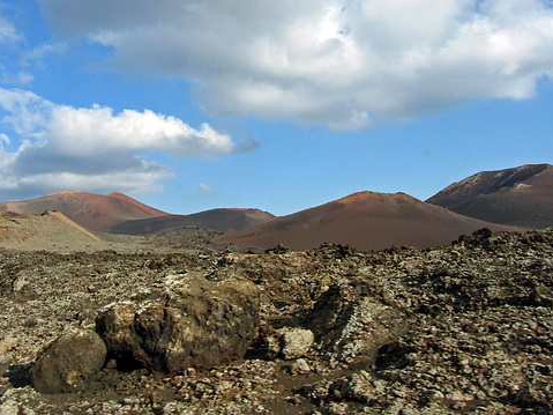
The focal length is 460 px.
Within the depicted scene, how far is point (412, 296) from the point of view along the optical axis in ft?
31.3

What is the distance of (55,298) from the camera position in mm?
12543

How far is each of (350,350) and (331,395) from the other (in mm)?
1365

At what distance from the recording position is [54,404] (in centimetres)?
647

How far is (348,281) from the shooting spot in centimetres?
943

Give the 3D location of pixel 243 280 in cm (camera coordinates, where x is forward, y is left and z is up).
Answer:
(822, 60, -129)

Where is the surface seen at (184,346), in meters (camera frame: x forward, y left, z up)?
(7.07, 1.42, -2.13)

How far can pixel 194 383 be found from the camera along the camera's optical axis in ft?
22.1

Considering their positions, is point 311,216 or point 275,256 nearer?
point 275,256

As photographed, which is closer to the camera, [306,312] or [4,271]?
[306,312]

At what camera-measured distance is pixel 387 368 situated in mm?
6982

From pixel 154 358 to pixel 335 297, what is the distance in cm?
366

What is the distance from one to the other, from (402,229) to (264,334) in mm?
33655

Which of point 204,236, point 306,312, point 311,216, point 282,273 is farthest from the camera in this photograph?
point 204,236

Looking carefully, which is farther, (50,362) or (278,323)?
(278,323)

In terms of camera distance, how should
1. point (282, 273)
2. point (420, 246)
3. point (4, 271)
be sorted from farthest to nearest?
1. point (420, 246)
2. point (4, 271)
3. point (282, 273)

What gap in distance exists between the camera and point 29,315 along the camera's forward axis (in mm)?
11136

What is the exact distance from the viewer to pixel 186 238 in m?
56.4

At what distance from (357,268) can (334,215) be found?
110ft

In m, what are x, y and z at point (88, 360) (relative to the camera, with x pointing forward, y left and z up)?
(6.96, 2.87, -2.33)

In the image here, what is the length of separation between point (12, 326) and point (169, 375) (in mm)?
5366

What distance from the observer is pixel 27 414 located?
6.17 meters

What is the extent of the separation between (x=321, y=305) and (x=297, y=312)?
1.27 metres
